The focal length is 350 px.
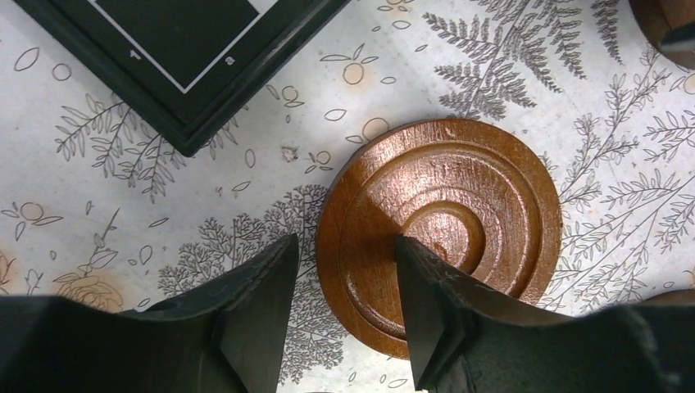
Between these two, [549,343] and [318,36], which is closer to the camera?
[549,343]

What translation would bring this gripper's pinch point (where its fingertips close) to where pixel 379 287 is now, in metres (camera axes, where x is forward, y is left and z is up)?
(0.005, -0.016, -0.020)

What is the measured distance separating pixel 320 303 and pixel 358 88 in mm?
96

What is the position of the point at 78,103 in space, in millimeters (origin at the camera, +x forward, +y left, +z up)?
(130, 101, 36)

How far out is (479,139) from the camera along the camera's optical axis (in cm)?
14.3

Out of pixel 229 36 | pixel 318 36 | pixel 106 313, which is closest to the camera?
pixel 106 313

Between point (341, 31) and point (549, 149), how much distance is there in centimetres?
10.5

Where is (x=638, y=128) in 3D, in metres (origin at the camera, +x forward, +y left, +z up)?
(0.162, -0.135, 0.033)

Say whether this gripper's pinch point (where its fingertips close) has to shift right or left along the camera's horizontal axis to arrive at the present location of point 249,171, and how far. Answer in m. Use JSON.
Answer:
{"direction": "left", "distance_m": 0.038}

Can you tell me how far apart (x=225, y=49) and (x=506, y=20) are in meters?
0.111

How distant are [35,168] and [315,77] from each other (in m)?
0.113

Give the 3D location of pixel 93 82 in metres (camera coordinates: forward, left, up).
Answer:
(0.129, 0.095, 0.044)

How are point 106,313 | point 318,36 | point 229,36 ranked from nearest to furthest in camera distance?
point 106,313 < point 229,36 < point 318,36

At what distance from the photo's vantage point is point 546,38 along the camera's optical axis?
0.147 metres

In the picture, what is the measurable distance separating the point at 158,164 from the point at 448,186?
0.118 metres

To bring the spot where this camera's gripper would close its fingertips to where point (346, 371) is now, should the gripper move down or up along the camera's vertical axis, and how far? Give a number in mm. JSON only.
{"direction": "down", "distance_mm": 64}

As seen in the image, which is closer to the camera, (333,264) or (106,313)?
(106,313)

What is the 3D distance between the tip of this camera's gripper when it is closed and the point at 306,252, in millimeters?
18

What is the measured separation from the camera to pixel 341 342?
0.546 ft

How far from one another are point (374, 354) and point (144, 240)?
11.5 centimetres

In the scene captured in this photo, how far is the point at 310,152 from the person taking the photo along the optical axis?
0.145 metres

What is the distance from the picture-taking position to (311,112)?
0.464ft

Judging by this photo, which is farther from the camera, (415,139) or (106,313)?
(415,139)

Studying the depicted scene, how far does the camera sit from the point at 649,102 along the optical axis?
0.160 metres

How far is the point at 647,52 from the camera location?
0.506 feet

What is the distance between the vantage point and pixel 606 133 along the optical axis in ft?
0.526

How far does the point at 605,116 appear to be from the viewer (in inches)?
6.23
